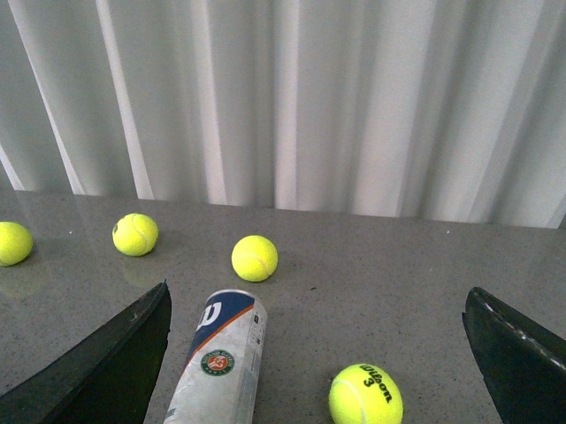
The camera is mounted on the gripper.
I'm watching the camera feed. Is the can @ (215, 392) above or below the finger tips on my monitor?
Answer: In the photo, the can @ (215, 392) is below the finger tips.
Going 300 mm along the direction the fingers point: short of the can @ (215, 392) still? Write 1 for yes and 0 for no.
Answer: 0
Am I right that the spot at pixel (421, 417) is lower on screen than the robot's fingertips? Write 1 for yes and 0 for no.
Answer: 1.
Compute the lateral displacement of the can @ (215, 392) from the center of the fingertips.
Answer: Something like 65 mm to the left.
